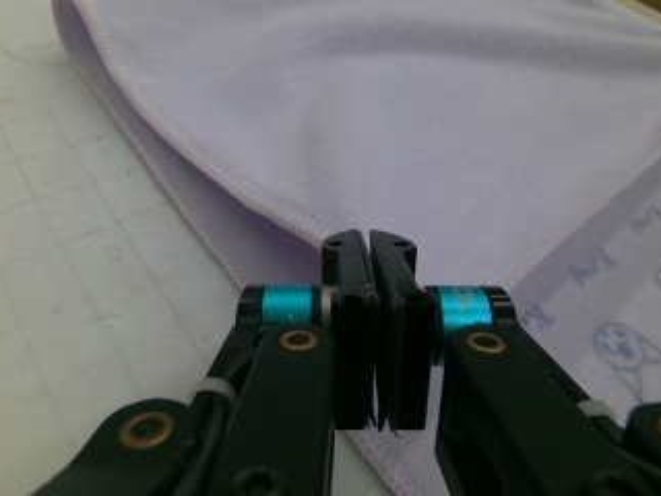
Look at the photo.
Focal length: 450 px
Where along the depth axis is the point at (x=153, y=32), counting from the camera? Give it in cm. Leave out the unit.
20.5

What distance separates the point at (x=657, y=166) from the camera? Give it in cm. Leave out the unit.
25.0

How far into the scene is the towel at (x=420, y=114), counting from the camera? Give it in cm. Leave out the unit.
22.1

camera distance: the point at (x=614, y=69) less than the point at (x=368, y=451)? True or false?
false

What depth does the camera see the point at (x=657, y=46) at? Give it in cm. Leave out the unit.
28.5

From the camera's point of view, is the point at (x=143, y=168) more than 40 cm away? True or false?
false

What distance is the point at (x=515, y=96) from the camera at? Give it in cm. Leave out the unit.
24.9

